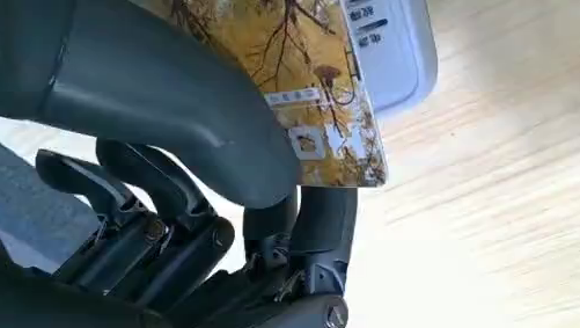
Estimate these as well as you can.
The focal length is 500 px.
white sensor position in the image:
x=382, y=12
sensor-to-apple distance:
Not in view
